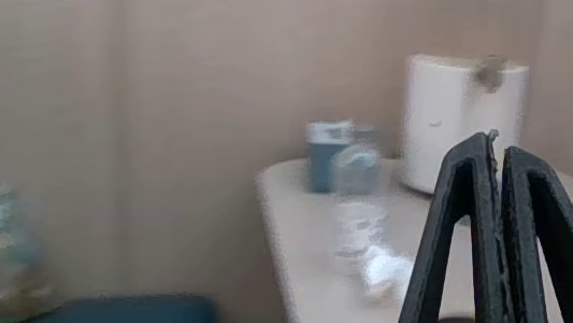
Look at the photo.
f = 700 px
Depth estimate for the point at (337, 53), please.
about 1.46 meters
Work out how far the point at (509, 36) is from the camera's viewpoint.
about 1.50 meters
Is the point at (17, 99) more distant from the camera than 0.6 meters?
yes
Compute the depth of the point at (48, 140) in camera coordinates.
about 1.43 meters
